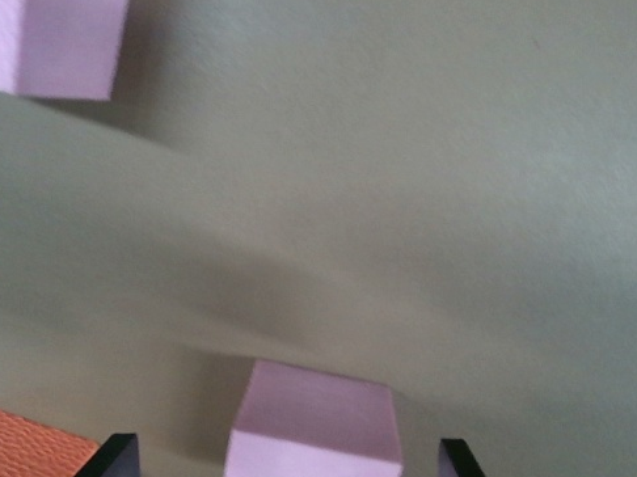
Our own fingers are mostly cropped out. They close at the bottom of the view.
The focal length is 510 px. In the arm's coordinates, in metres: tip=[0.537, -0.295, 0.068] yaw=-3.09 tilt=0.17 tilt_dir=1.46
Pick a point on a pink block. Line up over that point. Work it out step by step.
Pink block: at (312, 472)
Spot straight below the gripper: (296, 410)
Offset right in the picture ~ 0.006 m
Offset up in the picture ~ -0.016 m
Picture right, in the arm's axes = (cos(yaw), sin(yaw)) = (cos(-3.09), sin(-3.09)) = (-0.999, -0.052)
Picture up, in the arm's axes = (-sin(yaw), cos(yaw)) = (0.052, -0.999)
Move = offset right * picture right + offset up * picture up = 0.006 * (-0.999, -0.052) + (-0.016) * (0.052, -0.999) = (-0.007, 0.016) m
Target = tip + move = (0.537, -0.295) + (-0.007, 0.016) = (0.530, -0.279) m
Length of the move = sqrt((-0.007)**2 + 0.016**2) = 0.017 m
Lined up before the move (within 0.02 m)? 0.017 < 0.02, so yes
